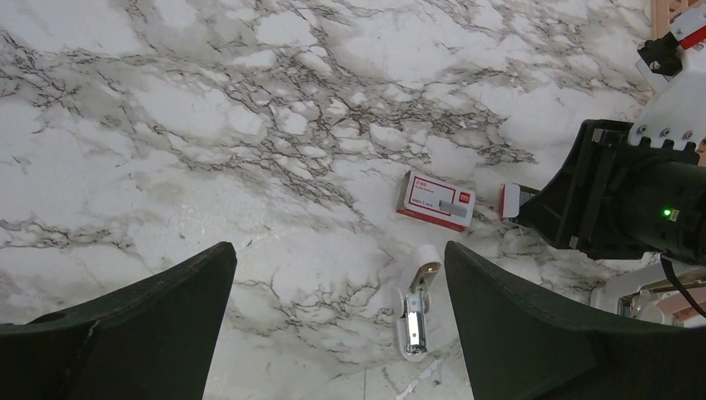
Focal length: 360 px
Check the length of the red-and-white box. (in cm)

about 7.1 cm

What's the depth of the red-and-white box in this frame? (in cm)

about 33.3 cm

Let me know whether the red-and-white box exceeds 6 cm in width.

no

